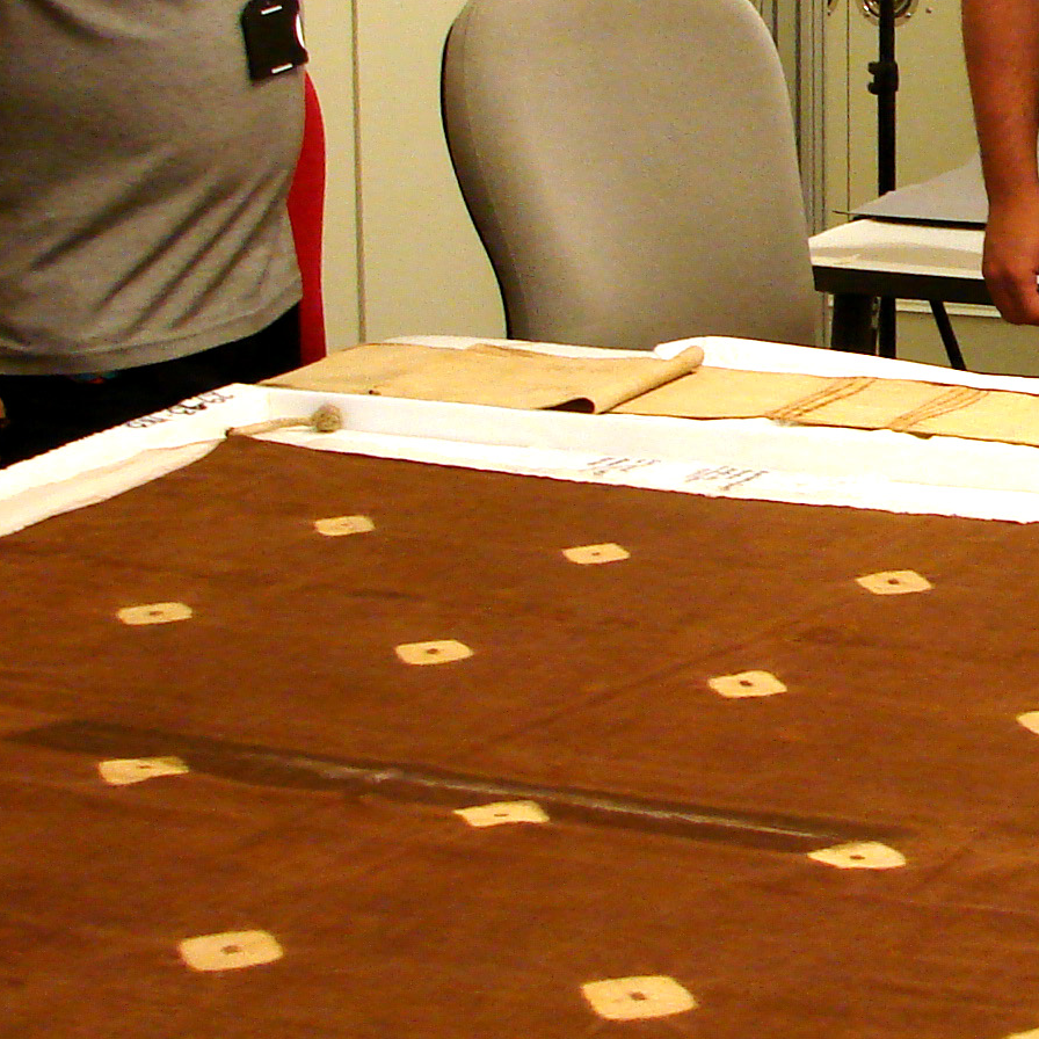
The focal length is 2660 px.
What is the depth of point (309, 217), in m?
2.391
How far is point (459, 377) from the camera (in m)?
1.896
